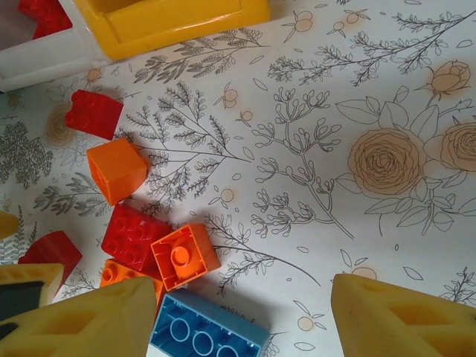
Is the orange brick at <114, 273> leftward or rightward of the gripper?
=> Left!
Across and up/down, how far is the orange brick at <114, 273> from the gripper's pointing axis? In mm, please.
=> Go 83 mm to the left and 65 mm down.
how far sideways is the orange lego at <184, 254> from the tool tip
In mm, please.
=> Just about 36 mm to the left.
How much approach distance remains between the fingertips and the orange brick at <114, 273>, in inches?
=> Looks like 3 in.
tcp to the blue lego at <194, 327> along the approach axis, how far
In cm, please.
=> Still 5 cm.
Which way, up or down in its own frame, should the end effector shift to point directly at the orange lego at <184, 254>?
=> For pointing at the orange lego at <184, 254>, the required vertical shift in the gripper's own frame is down.
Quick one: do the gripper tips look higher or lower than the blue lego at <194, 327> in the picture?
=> In the picture, the gripper tips appear higher than the blue lego at <194, 327>.
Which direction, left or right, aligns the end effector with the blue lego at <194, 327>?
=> The answer is left.
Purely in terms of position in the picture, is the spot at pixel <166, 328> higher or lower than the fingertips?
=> The spot at pixel <166, 328> is lower in the picture.
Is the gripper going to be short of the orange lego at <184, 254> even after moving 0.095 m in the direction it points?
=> No
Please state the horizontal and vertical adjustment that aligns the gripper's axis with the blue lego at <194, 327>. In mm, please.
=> Aligning the claw with the blue lego at <194, 327> in the end effector's frame takes 27 mm to the left and 77 mm down.
